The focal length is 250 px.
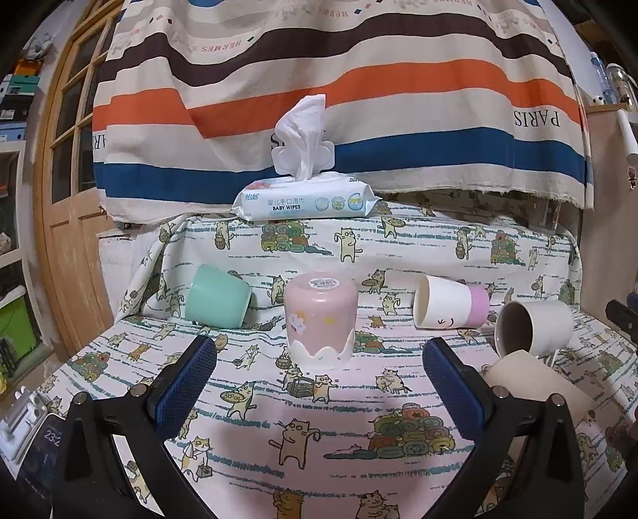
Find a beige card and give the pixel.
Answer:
(538, 385)

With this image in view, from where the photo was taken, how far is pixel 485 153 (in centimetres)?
29.9

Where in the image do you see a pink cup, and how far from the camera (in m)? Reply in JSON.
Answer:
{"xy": [319, 317], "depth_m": 0.237}

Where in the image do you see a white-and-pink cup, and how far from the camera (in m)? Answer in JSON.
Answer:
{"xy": [450, 307], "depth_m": 0.295}

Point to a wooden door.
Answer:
[67, 179]

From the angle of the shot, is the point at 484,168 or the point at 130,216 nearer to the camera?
the point at 484,168

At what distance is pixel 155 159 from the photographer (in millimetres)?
320

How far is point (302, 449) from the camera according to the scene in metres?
0.155

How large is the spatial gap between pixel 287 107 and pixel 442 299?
1.273 feet

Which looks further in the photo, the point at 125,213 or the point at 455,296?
the point at 125,213

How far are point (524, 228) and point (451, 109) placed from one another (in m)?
0.283

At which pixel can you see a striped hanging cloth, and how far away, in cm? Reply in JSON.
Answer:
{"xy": [339, 92], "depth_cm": 35.2}

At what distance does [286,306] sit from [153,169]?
1.092 feet

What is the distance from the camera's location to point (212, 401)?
0.199 meters

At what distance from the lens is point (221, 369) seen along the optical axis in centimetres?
25.0

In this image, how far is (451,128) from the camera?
330 mm

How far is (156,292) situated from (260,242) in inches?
8.16

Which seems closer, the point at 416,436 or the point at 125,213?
the point at 416,436

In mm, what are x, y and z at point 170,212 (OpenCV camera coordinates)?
(-253, -93, 362)

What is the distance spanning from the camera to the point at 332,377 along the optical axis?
245 mm

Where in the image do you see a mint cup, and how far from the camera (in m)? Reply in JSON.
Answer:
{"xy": [217, 298], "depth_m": 0.325}

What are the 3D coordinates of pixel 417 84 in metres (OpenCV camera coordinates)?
(0.173, -0.316, 0.313)

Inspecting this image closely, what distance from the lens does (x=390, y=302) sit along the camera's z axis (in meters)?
0.390
